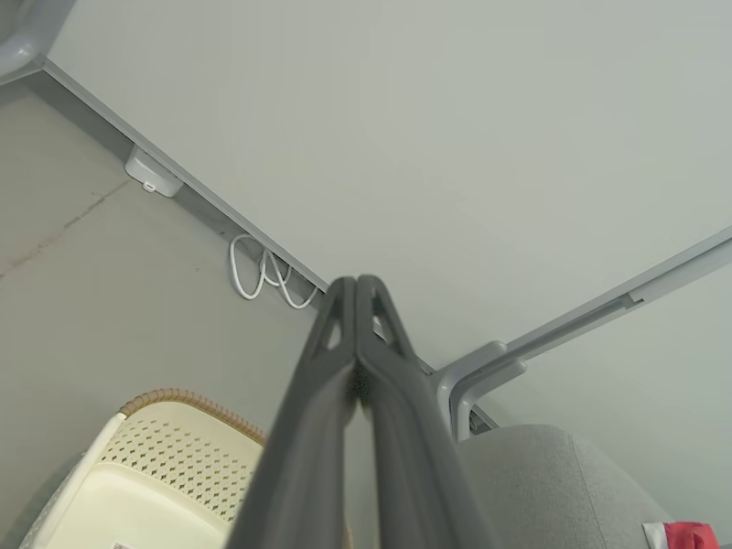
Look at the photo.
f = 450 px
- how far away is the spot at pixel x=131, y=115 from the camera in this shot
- The depth is 687 mm.
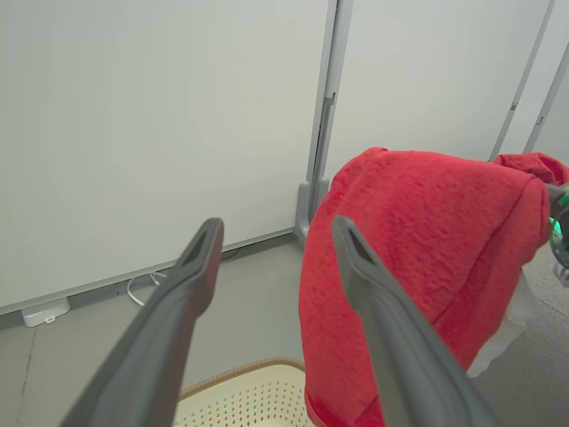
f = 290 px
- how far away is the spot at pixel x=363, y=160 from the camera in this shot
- The depth is 240 mm.
